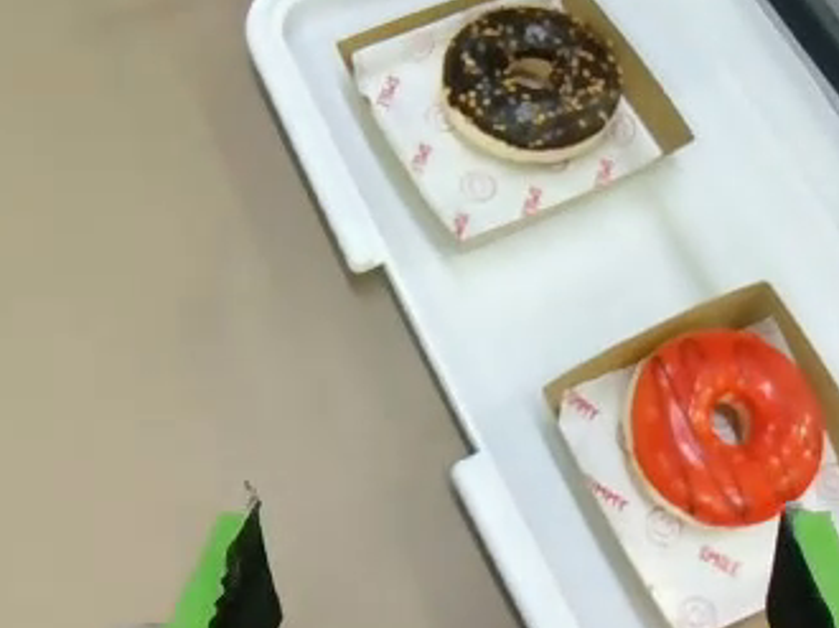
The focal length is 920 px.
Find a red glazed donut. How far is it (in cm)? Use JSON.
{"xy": [708, 377], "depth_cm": 40.2}
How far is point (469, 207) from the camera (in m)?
0.456
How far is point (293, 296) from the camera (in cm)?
42.9
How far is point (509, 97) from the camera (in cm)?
45.4
